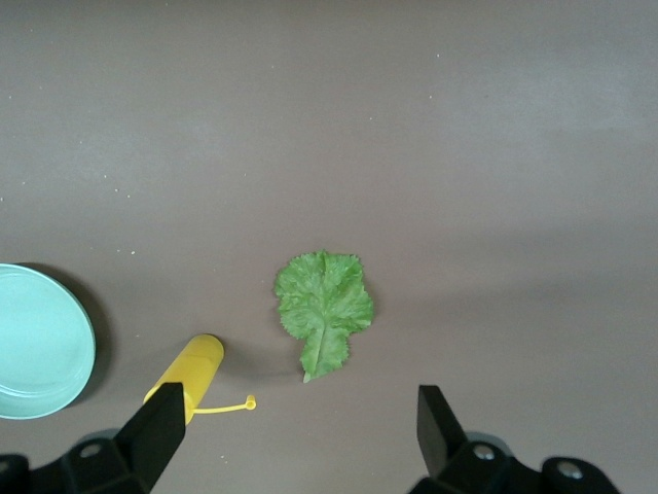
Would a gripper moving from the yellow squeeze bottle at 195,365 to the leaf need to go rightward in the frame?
yes
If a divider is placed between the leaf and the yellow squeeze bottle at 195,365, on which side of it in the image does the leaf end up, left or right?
right
